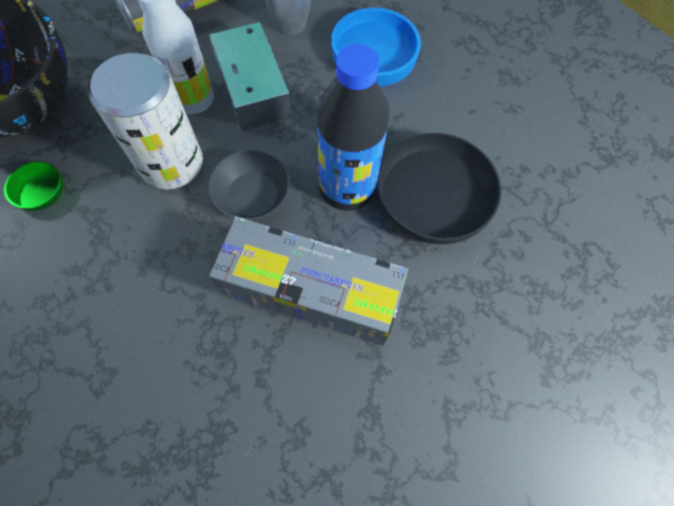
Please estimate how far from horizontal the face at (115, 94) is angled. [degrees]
0
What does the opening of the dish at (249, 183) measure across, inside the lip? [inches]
3.0
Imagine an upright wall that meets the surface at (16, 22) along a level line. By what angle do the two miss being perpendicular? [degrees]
74
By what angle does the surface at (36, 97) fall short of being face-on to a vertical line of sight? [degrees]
84
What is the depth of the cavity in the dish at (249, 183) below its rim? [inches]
0.8
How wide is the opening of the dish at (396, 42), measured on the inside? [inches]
3.7
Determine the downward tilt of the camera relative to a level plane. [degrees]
67
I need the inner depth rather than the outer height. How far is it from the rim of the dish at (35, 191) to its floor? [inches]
0.4
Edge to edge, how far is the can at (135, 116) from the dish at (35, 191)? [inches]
2.9
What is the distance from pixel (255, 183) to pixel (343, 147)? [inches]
5.5
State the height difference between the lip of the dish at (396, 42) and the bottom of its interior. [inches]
0.6
